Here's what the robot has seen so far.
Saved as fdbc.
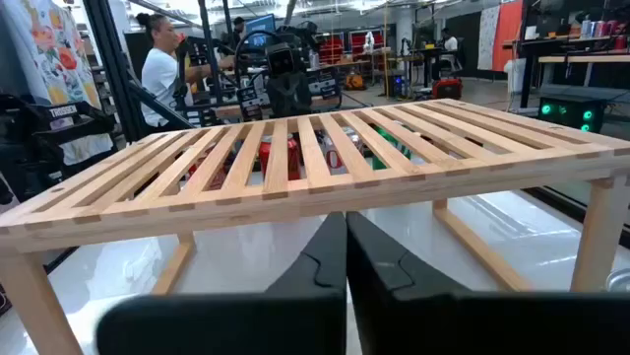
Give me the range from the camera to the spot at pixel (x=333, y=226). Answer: approximately 9.4cm
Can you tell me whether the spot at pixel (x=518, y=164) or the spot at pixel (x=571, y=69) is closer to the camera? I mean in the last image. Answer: the spot at pixel (x=518, y=164)
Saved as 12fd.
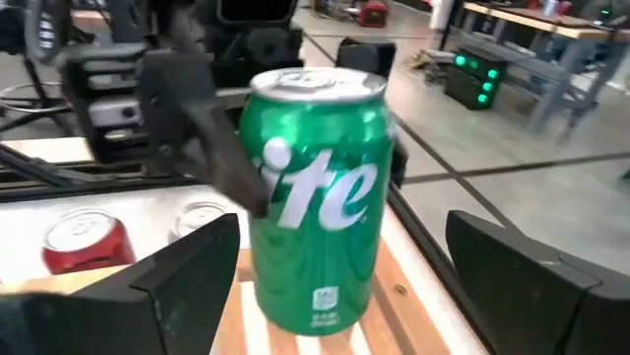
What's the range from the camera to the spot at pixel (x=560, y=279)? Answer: approximately 6.5cm
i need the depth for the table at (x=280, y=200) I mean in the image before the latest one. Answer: approximately 17.3cm
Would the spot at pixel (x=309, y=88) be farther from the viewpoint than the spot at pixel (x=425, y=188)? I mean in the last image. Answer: no
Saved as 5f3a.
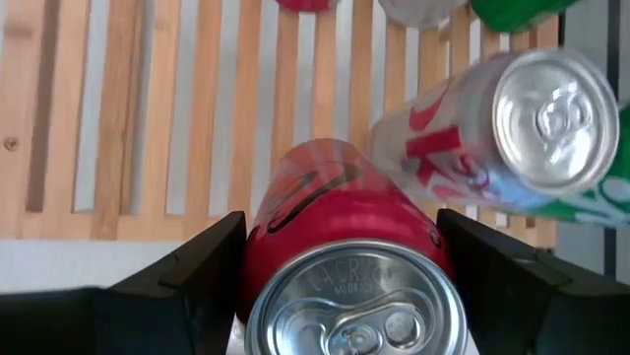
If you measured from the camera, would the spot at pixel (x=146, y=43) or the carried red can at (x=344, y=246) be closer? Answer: the carried red can at (x=344, y=246)
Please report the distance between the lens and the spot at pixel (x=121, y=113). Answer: approximately 19.9cm
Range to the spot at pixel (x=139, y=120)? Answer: approximately 20.4cm
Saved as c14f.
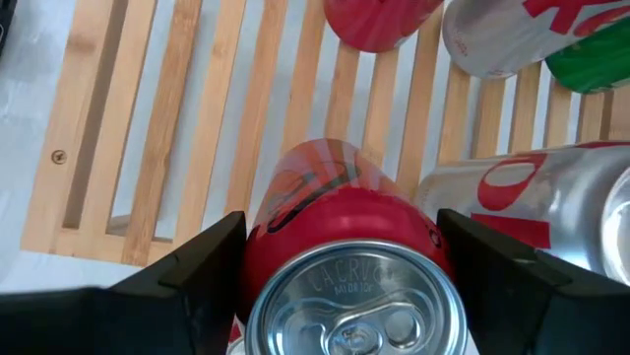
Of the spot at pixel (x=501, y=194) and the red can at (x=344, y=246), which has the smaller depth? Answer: the red can at (x=344, y=246)
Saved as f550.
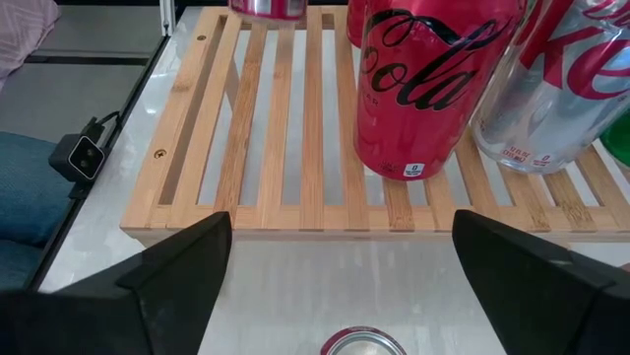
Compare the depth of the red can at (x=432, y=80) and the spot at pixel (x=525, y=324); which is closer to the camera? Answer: the spot at pixel (x=525, y=324)
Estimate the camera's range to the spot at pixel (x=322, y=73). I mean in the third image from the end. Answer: approximately 22.5cm
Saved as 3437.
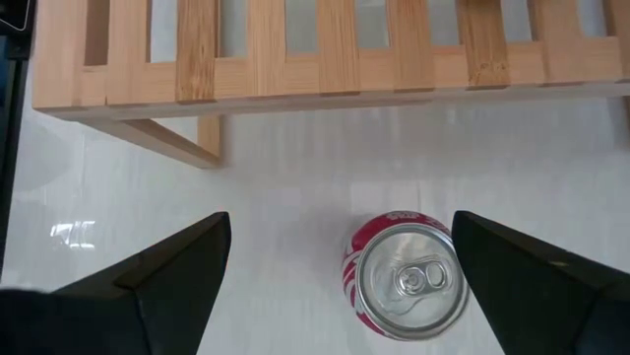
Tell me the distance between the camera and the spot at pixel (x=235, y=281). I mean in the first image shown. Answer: approximately 37.9cm
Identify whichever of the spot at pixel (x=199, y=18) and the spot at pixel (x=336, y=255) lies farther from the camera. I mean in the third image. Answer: the spot at pixel (x=199, y=18)
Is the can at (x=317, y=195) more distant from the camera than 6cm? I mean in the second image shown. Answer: yes
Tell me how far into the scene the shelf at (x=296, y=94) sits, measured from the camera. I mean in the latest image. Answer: approximately 11.8cm
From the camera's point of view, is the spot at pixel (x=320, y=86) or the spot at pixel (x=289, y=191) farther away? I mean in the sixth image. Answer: the spot at pixel (x=289, y=191)
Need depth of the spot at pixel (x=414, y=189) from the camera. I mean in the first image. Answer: approximately 18.1cm
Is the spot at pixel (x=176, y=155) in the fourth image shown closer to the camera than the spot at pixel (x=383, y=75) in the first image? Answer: yes
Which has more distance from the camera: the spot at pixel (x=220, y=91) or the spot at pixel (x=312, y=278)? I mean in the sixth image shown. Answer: the spot at pixel (x=312, y=278)
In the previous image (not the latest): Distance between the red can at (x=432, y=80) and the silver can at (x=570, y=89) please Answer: approximately 7.3cm
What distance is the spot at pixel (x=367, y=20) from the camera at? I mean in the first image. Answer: approximately 471.7cm
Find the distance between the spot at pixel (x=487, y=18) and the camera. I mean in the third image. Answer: approximately 24.4cm
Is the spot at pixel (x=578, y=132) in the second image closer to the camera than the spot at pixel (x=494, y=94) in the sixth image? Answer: no
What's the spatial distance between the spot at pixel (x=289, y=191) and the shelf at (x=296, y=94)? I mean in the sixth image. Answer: approximately 16.9cm
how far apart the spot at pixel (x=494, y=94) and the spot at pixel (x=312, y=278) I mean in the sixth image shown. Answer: approximately 20.0cm
